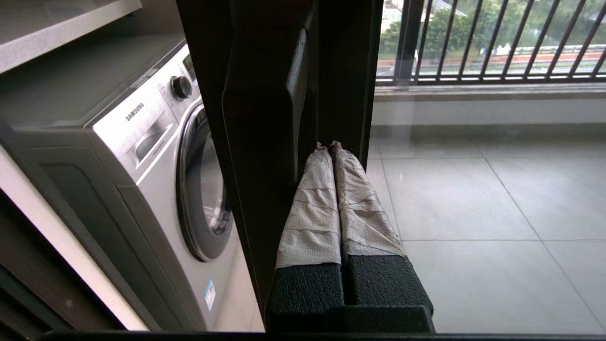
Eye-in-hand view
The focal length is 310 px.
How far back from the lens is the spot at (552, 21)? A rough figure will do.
Roughly 1.6 m
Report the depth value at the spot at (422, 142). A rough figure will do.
Roughly 1.8 m
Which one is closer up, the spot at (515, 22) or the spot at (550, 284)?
The spot at (550, 284)
